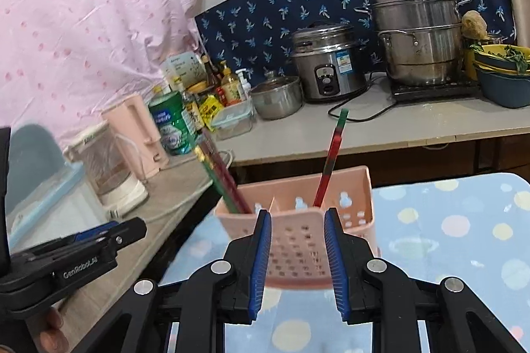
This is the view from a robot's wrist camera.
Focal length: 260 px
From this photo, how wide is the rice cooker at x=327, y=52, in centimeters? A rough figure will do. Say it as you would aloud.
Twenty-two centimetres.
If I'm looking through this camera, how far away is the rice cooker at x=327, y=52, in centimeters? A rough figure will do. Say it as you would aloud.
Seventy-eight centimetres.
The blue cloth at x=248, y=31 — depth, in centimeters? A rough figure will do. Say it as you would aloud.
One hundred eight centimetres.
